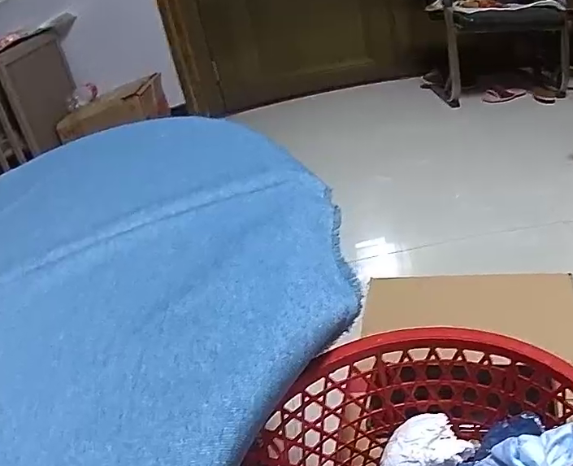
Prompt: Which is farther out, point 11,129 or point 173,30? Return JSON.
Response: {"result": "point 173,30"}

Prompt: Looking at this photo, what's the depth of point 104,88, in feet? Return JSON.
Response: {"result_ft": 8}

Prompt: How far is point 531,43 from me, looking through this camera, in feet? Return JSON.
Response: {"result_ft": 8}

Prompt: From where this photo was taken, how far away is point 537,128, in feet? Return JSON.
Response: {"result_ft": 6}

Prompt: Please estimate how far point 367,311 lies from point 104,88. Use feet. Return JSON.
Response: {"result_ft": 8}

